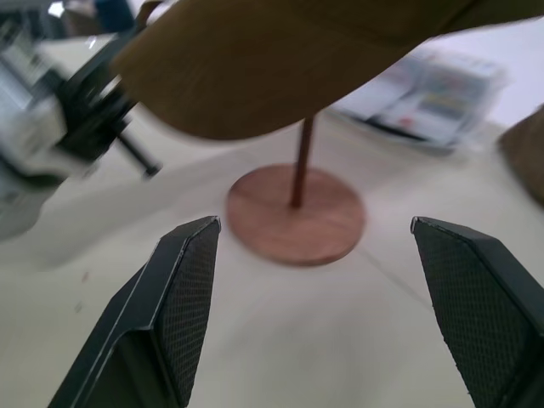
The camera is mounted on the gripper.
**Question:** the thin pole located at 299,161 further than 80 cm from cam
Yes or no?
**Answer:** No

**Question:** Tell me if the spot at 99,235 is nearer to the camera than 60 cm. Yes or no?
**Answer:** Yes

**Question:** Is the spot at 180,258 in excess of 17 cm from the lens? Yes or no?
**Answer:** No

